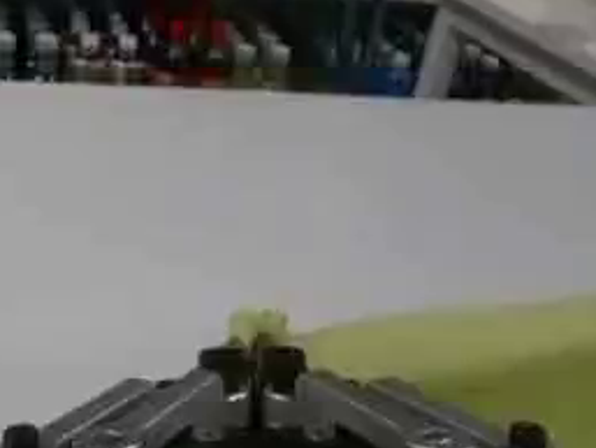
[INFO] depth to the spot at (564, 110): 74.9 cm
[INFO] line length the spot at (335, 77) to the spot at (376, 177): 87.1 cm
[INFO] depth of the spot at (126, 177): 46.5 cm
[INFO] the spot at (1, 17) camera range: 127.1 cm
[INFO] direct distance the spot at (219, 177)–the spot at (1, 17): 96.8 cm
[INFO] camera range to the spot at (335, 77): 138.2 cm
